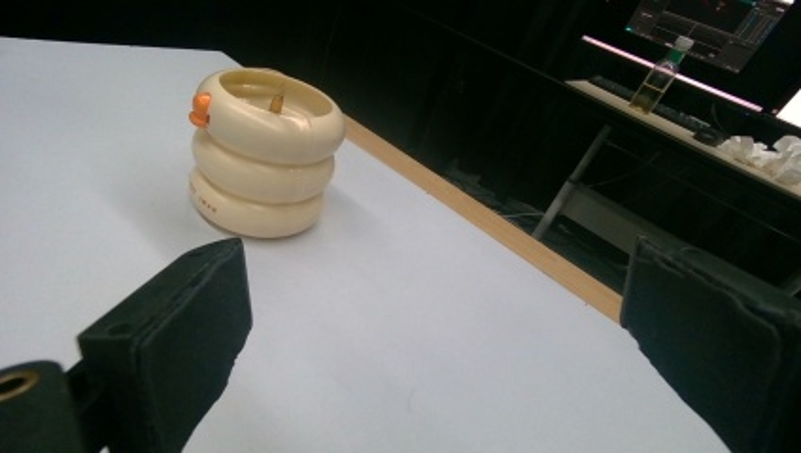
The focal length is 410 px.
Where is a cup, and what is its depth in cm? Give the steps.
Pixel: (263, 157)
Edges: (194, 134), (332, 175)
Size in pixels = sqrt((332 - 194)^2 + (175 - 134)^2) = 144 px
Real size ≈ 9.7 cm
Depth = focal length * real size / size in pixels = 410 * 9.7 / 144 = 27.6 cm
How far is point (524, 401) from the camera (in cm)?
27.2
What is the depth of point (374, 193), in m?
0.426
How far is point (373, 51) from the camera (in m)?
1.642
